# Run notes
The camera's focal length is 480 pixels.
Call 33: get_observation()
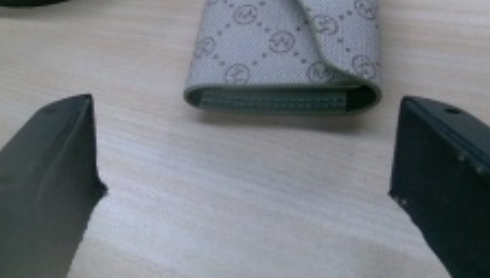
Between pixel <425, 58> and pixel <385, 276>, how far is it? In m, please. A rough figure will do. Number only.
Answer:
0.08
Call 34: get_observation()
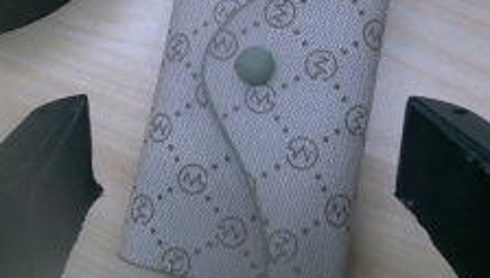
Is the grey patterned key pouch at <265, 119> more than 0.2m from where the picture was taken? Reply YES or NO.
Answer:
NO.
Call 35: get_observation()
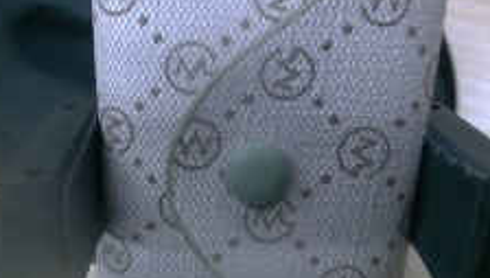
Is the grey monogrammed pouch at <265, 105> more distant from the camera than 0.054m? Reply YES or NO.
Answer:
YES.
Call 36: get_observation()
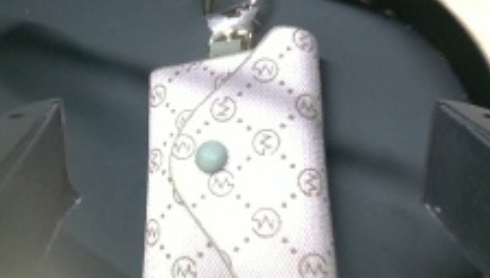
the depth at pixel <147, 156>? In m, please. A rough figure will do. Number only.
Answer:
0.19
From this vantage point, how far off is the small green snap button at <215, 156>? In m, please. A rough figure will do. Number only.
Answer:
0.15
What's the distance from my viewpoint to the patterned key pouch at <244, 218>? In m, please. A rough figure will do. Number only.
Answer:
0.14
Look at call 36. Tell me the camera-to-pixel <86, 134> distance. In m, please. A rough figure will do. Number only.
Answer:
0.20
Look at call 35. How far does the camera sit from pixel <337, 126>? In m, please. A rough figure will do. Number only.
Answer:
0.08
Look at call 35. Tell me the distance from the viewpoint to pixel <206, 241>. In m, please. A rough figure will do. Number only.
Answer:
0.08
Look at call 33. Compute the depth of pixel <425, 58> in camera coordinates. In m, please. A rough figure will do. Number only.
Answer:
0.17
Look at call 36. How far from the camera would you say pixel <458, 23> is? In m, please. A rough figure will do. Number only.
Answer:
0.14
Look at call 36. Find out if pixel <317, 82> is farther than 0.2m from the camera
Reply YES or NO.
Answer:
NO.
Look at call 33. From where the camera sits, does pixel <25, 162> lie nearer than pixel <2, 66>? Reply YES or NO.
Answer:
YES.
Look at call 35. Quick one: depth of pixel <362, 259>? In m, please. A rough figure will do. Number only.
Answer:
0.08
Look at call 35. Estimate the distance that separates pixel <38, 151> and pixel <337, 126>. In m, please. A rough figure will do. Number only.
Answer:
0.05
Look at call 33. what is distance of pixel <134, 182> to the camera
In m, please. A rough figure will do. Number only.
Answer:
0.16
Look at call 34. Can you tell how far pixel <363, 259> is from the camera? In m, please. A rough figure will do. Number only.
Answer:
0.15
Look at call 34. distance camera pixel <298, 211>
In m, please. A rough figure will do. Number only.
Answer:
0.13
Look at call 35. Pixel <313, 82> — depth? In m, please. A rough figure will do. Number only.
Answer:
0.07
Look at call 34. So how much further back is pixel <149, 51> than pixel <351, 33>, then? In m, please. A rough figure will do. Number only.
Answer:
0.03
